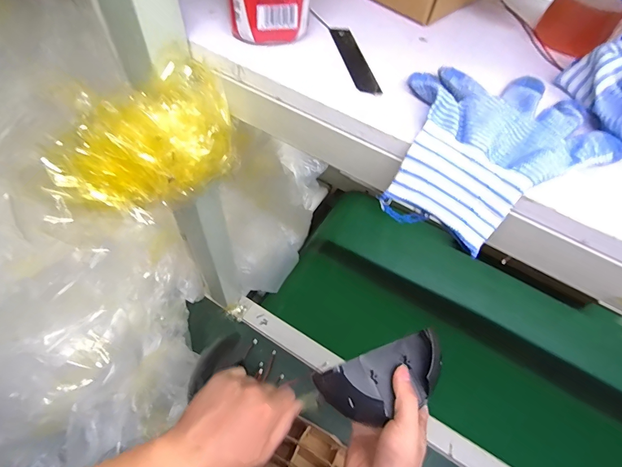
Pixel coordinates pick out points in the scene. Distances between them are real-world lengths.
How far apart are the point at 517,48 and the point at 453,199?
8.27 inches

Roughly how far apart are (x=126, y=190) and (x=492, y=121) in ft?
0.853

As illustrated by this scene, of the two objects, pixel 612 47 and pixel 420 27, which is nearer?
pixel 612 47

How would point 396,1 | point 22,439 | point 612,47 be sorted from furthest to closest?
point 22,439 → point 396,1 → point 612,47

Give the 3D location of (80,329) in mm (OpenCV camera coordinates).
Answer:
(-342, 143, 532)

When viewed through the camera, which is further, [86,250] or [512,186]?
[86,250]

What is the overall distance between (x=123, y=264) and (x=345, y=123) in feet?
1.527

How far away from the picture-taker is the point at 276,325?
0.687 meters

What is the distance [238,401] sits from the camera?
1.034 feet

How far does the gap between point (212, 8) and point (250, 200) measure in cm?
41.0

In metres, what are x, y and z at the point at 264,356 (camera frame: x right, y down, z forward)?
(-0.083, 0.221, 0.645)

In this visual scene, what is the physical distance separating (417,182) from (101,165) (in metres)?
0.212

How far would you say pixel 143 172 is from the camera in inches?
9.57

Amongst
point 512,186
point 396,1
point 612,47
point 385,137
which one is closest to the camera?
point 512,186

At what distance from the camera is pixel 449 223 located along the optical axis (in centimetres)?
25.1

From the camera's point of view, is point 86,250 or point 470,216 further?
point 86,250

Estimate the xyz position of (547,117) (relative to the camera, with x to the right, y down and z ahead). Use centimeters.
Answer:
(17.5, -8.6, 26.5)

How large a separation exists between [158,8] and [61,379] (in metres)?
0.483

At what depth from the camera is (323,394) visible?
0.346m

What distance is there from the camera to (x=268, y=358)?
2.113 ft

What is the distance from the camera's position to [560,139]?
10.11 inches

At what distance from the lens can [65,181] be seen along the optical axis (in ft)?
0.765

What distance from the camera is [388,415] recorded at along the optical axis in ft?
1.062
